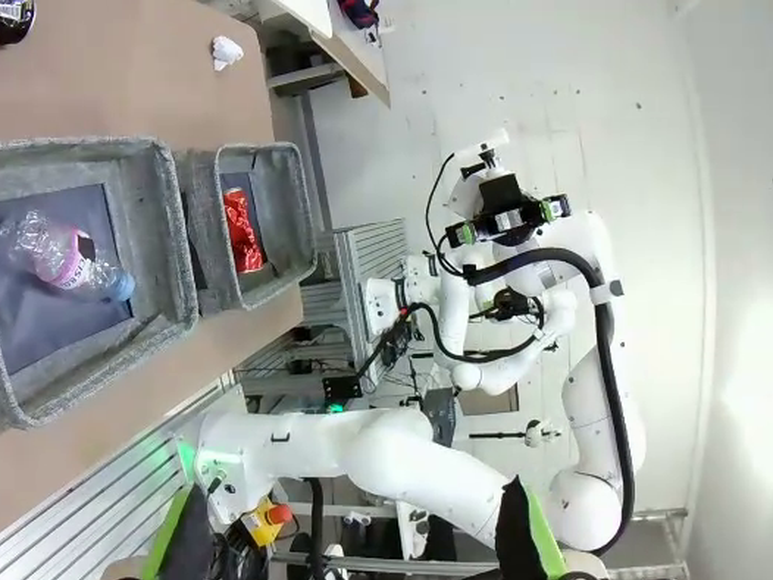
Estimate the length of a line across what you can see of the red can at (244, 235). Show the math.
Actual span ≈ 12.3 cm
Edge pixels: (235, 188), (252, 270)
Apparent span = √((252 - 235)² + (270 - 188)²) = 84 px
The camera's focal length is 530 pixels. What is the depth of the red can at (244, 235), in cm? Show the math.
Depth = focal length · actual span / apparent span = 530 · 12.3 / 84 = 77.6 cm
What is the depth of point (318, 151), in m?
3.528
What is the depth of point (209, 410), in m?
0.972
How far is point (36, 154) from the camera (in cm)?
39.5
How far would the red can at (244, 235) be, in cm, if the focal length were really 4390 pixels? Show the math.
Depth = focal length · actual span / apparent span = 4390 · 12.3 / 84 = 642.8 cm
